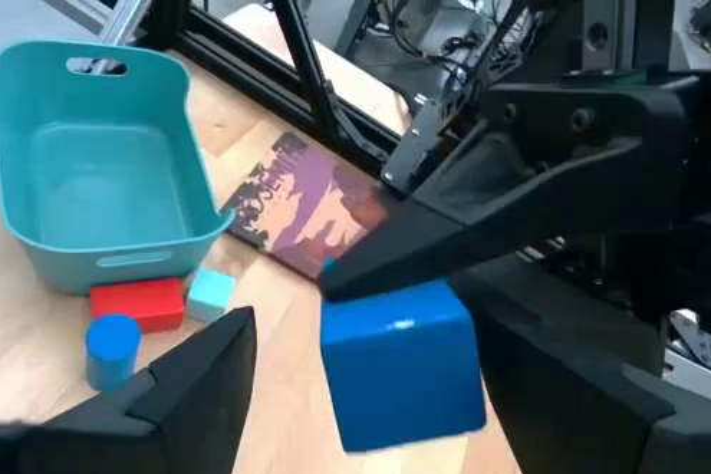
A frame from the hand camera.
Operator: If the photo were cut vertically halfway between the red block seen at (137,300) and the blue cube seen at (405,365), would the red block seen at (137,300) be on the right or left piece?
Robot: Left.
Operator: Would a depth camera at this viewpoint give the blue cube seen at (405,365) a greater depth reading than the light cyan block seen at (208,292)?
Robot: No.
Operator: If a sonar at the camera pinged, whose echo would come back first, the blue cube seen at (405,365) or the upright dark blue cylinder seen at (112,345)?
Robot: The blue cube.
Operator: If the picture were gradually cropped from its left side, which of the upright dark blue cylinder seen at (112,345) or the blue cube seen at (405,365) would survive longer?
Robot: The blue cube.
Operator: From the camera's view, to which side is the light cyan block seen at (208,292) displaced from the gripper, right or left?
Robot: Left.
